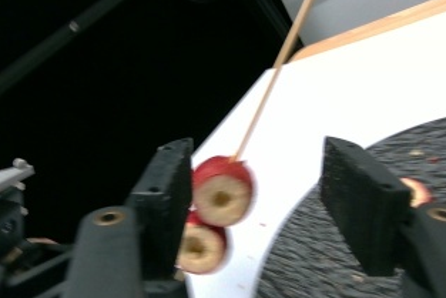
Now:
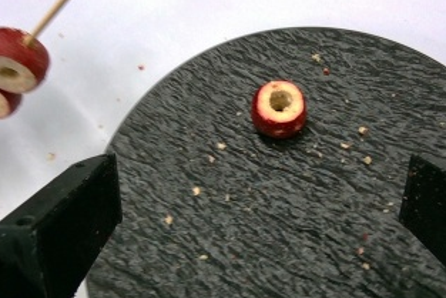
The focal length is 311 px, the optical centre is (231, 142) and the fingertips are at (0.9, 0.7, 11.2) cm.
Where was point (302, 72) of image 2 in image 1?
[409, 169]
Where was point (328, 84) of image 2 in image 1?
[441, 170]
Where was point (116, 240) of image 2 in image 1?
out of view
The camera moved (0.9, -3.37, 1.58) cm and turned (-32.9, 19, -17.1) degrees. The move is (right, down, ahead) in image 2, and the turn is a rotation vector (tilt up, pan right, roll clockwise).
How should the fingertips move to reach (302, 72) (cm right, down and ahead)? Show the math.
Same point in image 1: (409, 169)
Lens distortion: small
Without the rotation = (409, 169) rotated by (32.9, -19, 17.1) degrees = (309, 24)
Disparity in y = 24 − 72 = -48 px
Pixels from centre = 24 − 142 = -118 px
Depth = (focal length × move down − pixels from centre × move ahead) ÷ disparity = (311 × (-3.37) − (-118) × 1.58) ÷ (-48) = (-1048.07 − (-186.44)) ÷ (-48) = -861.63 ÷ (-48) = 18.0 cm
Right of the camera = (x − centre x) × depth ÷ focal length = (302 − 231) × 18.0 ÷ 311 = 4.1 cm
Down from the camera = (y − centre y) × depth ÷ focal length = (72 − 142) × 18.0 ÷ 311 = -4.1 cm
From the fingertips = (right, down, depth) − fingertips = (4.1, -4.1, 18.0) − (0.9, 0.7, 11.2) = (3.2, -4.8, 6.8) cm
Is that point where the fingertips would close? no
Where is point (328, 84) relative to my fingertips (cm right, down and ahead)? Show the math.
Same point in image 1: (441, 170)
Lens distortion: small
Without the rotation = (441, 170) rotated by (32.9, -19, 17.1) degrees = (333, 35)
Disparity in y = 35 − 84 = -49 px
Pixels from centre = 35 − 142 = -107 px
Depth = (focal length × move down − pixels from centre × move ahead) ÷ disparity = (311 × (-3.37) − (-107) × 1.58) ÷ (-49) = (-1048.07 − (-169.06)) ÷ (-49) = -879.01 ÷ (-49) = 17.9 cm
Right of the camera = (x − centre x) × depth ÷ focal length = (328 − 231) × 17.9 ÷ 311 = 5.6 cm
Down from the camera = (y − centre y) × depth ÷ focal length = (84 − 142) × 17.9 ÷ 311 = -3.3 cm
From the fingertips = (right, down, depth) − fingertips = (5.6, -3.3, 17.9) − (0.9, 0.7, 11.2) = (4.7, -4.0, 6.7) cm
Is that point where the fingertips would close? no
